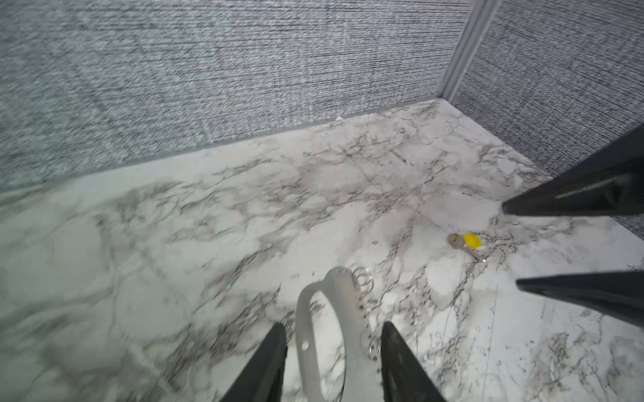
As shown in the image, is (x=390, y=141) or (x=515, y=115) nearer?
(x=390, y=141)

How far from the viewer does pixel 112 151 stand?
367 millimetres

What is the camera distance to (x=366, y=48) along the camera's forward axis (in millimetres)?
478

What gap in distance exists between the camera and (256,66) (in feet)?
1.30

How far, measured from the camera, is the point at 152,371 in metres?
0.21

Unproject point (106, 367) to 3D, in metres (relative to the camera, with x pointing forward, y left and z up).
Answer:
(0.209, 0.211, -0.141)

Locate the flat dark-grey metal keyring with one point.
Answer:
(351, 313)

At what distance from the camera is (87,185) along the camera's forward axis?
0.33m

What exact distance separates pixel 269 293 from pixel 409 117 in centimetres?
49.6

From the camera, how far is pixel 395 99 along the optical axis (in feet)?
2.01

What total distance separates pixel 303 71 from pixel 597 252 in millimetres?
595

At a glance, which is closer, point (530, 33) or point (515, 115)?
point (530, 33)

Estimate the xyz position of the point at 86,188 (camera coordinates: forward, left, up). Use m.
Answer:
(0.322, 0.353, 0.024)

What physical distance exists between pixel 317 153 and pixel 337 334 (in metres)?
0.29

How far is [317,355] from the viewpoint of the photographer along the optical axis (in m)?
0.23

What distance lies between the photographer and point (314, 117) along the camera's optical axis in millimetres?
518

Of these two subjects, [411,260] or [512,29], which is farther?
[512,29]

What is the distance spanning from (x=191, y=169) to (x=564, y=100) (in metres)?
0.75
